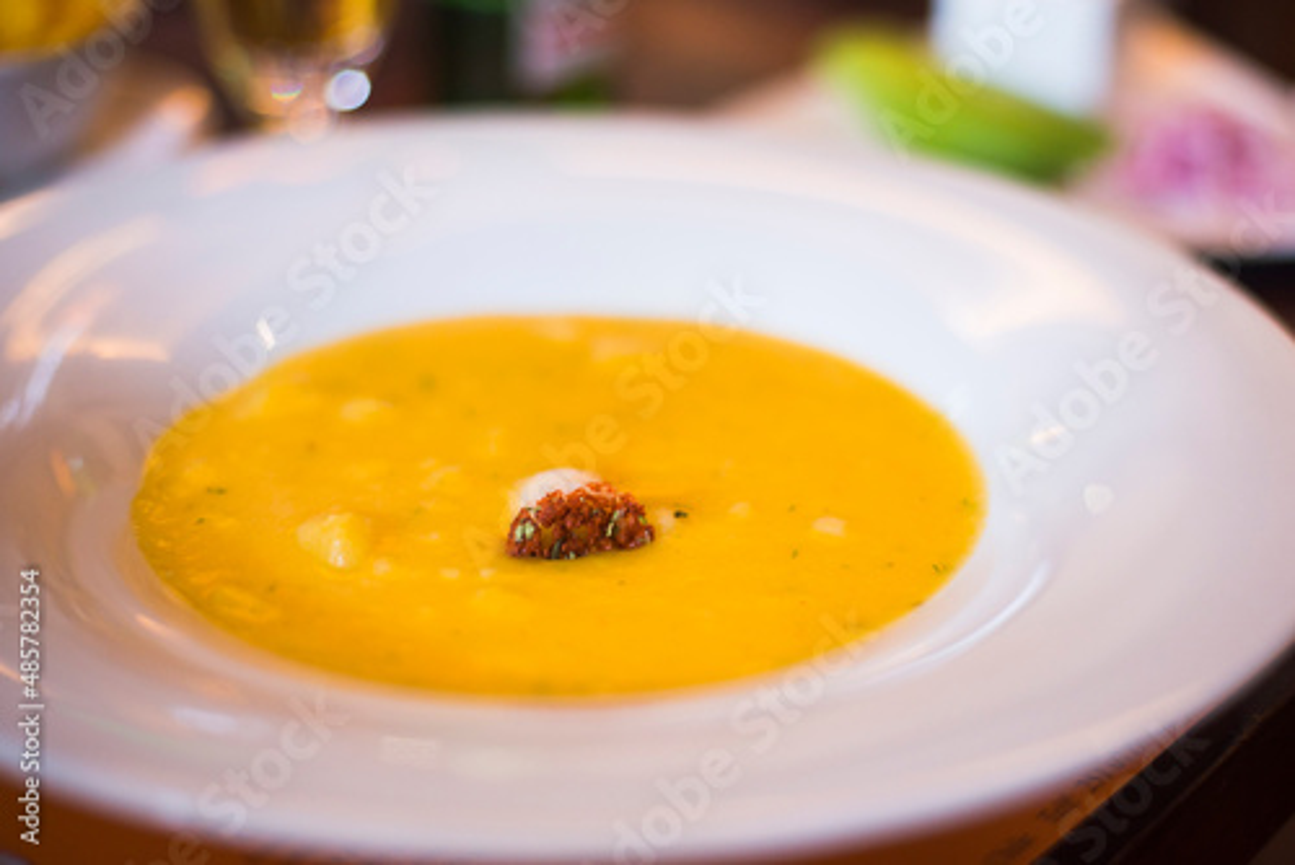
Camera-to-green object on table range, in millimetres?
622
